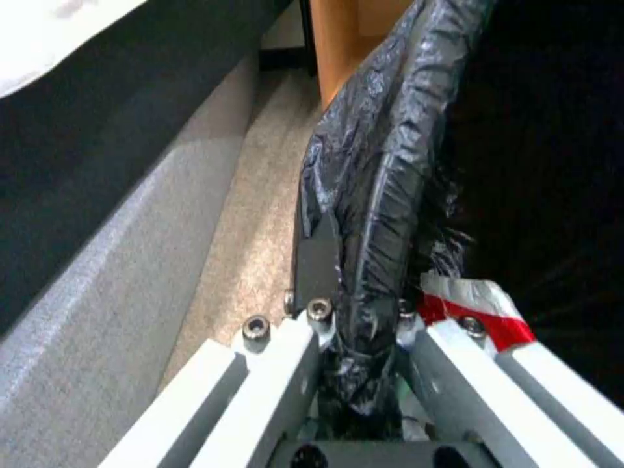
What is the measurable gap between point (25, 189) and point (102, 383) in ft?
0.510

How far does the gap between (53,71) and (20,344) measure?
166 millimetres

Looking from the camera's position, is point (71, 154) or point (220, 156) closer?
point (71, 154)

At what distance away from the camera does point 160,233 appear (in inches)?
16.00

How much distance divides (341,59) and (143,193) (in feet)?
1.643

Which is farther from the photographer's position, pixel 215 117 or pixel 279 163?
pixel 279 163

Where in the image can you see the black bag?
(370,215)

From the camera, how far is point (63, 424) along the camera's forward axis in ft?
0.903

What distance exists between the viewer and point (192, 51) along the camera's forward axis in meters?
0.418

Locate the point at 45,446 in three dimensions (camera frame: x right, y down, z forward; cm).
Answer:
(-21.9, 13.2, 26.0)

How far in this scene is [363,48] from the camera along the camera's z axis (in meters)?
0.806

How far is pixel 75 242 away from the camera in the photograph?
302 mm

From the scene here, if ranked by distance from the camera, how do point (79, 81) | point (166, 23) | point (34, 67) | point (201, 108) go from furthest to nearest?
1. point (201, 108)
2. point (166, 23)
3. point (79, 81)
4. point (34, 67)

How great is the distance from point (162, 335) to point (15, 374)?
177 mm

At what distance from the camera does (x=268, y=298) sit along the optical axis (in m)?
0.480

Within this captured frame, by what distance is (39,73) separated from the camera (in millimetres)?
224

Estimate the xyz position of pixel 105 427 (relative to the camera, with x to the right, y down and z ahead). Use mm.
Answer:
(-210, 149, 323)

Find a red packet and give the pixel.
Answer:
(478,312)

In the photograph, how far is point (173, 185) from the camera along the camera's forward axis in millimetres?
434
